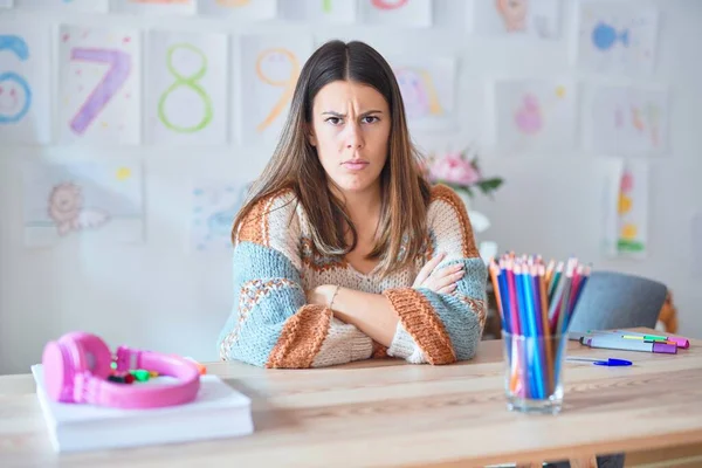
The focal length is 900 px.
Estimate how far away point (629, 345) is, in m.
1.59
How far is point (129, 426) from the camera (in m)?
0.94
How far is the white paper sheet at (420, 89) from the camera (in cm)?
331.8
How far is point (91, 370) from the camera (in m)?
0.99
